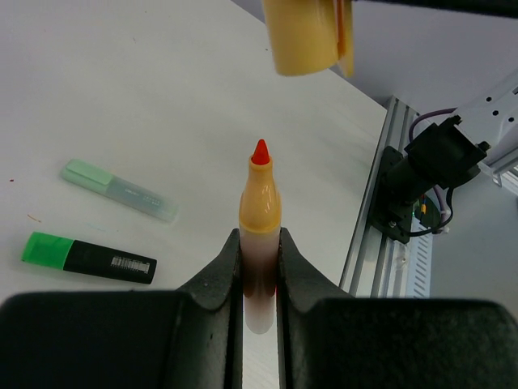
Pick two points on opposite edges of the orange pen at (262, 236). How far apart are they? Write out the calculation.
Real span ≈ 1.3 cm
Opposite edges: (240, 236), (278, 236)
Span in pixels = 278 − 240 = 38 px
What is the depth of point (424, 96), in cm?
70.4
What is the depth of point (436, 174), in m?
0.429
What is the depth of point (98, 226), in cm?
30.2
